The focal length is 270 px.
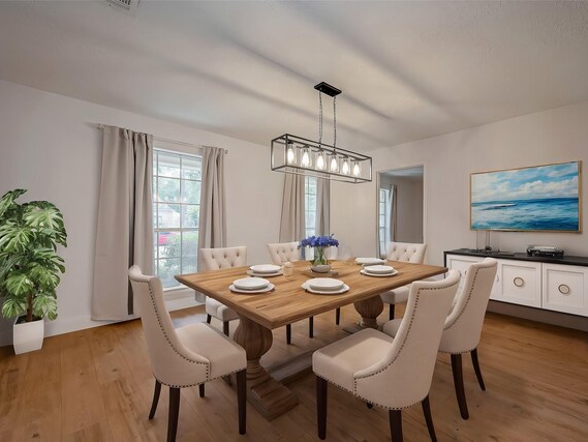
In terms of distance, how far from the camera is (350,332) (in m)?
2.86

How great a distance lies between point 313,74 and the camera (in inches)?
93.2

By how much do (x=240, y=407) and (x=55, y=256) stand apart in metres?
2.28

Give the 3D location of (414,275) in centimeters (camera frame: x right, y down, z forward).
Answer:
(98, 44, 216)

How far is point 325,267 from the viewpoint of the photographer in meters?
2.27

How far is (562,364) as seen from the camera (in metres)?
2.18

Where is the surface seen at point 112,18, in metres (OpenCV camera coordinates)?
(-1.19, -1.33, 1.83)

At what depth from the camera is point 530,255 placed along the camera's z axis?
9.73 feet

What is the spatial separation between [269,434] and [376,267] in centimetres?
139

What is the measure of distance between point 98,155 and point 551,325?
561 cm

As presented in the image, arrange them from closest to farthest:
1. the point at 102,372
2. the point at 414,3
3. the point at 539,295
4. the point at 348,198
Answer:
the point at 414,3, the point at 102,372, the point at 539,295, the point at 348,198

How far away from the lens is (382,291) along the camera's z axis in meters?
1.79

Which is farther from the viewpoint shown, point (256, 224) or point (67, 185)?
point (256, 224)

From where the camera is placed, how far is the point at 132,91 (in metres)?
2.86

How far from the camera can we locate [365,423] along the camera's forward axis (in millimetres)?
1598

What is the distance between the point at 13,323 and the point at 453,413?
391cm

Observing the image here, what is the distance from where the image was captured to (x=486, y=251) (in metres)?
3.37

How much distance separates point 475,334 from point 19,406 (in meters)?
3.02

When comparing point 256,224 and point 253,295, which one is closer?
point 253,295

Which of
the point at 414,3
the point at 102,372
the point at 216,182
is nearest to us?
the point at 414,3

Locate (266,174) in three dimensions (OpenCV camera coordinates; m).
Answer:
(-0.47, -0.80, 4.72)

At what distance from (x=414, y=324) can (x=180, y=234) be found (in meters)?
3.57
